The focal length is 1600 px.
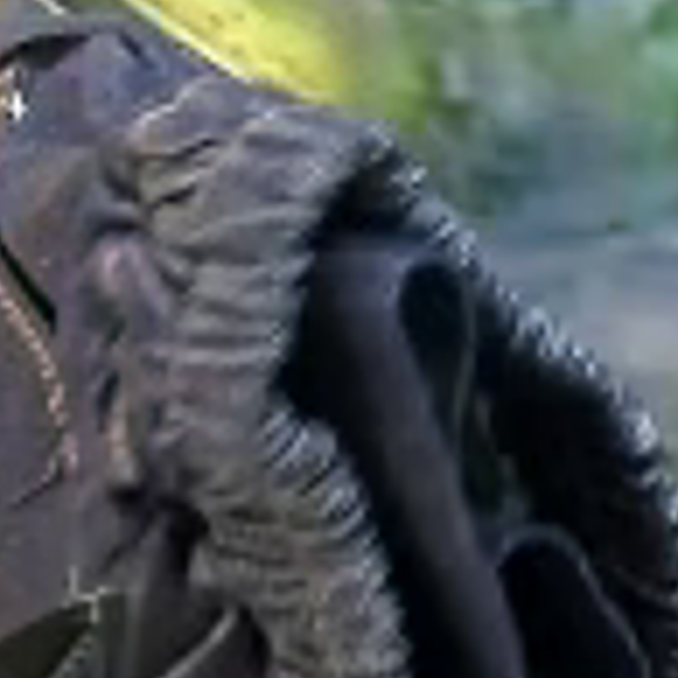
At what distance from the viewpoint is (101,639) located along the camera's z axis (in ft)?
0.516

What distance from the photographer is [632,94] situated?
0.990ft

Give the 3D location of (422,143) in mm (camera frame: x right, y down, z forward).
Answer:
(18, -42, 344)

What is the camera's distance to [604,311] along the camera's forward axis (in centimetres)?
32.4

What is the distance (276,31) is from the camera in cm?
36.5

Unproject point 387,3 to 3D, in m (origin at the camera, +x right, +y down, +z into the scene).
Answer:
(0.010, -0.070, 0.339)

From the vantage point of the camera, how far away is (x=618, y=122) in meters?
0.306

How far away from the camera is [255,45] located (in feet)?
1.217

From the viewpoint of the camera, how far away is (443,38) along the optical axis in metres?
0.331

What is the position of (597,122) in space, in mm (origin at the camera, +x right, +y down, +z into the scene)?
(50, -42, 310)

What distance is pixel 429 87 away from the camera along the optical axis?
33.8 cm

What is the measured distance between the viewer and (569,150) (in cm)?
31.7
